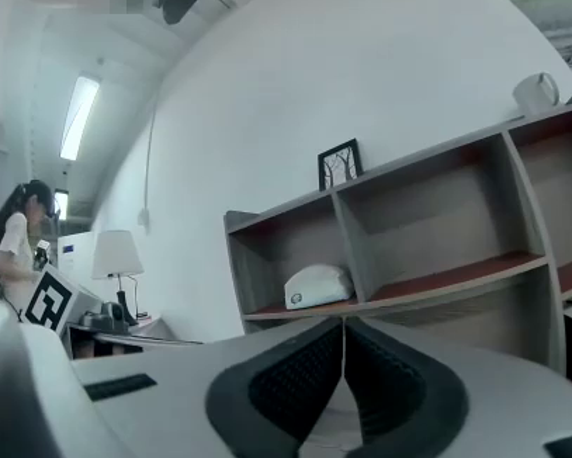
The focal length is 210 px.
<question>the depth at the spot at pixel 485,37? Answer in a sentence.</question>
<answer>The spot at pixel 485,37 lies at roughly 256 mm from the camera.</answer>
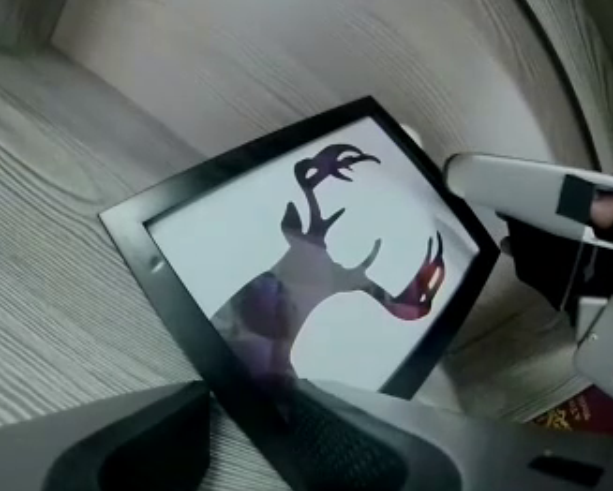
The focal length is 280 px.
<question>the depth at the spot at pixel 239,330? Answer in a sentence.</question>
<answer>The spot at pixel 239,330 lies at roughly 118 mm from the camera.</answer>
